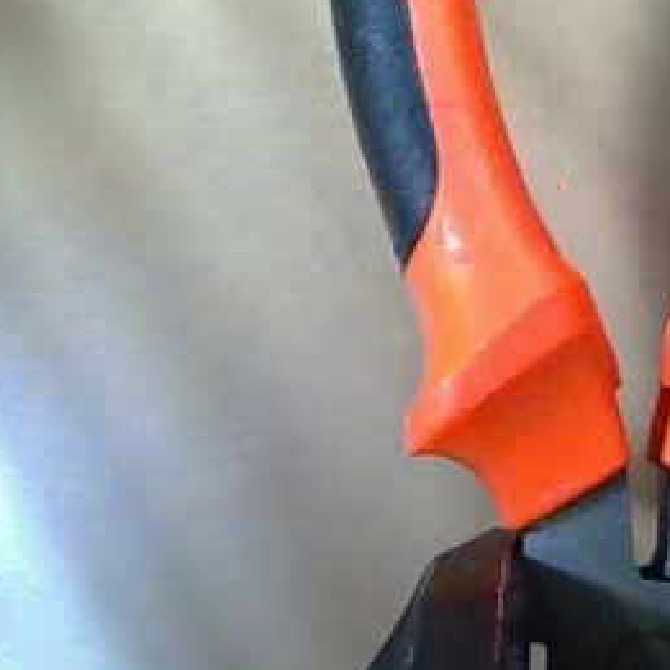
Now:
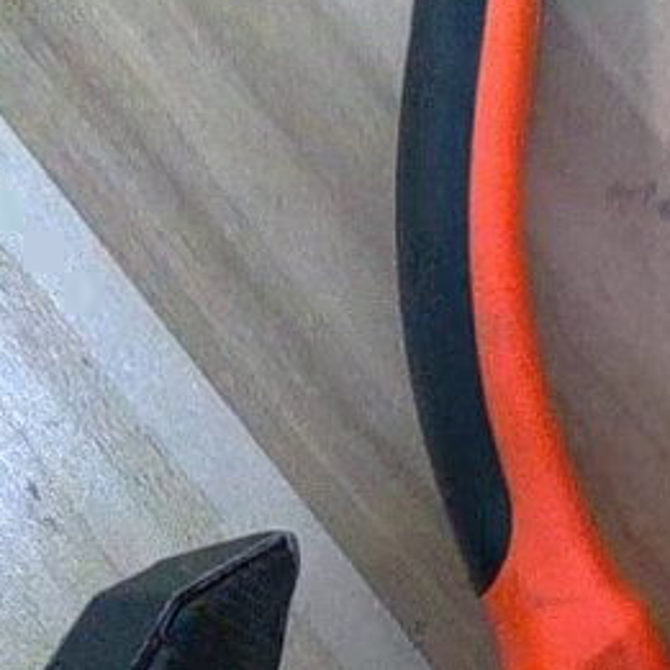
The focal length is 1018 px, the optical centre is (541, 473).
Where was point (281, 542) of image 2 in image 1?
on the gripper
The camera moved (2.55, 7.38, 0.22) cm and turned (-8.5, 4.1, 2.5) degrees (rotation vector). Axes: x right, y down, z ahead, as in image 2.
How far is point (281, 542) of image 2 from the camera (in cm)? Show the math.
In image 1: it moves with the camera, so can't triangulate
Depth ≈ 9.5 cm
